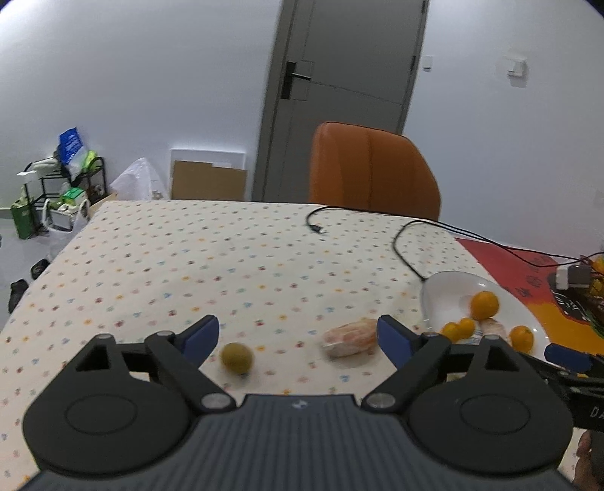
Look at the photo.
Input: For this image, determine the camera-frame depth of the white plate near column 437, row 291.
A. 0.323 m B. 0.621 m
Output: A. 0.323 m
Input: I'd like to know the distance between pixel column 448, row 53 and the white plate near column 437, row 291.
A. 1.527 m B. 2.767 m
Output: A. 1.527 m
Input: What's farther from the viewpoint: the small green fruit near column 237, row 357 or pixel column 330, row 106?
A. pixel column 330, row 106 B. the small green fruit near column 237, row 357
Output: A. pixel column 330, row 106
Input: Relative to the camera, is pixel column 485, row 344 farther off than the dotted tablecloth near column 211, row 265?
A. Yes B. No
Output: B. No
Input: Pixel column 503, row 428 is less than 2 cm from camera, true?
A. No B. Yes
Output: A. No
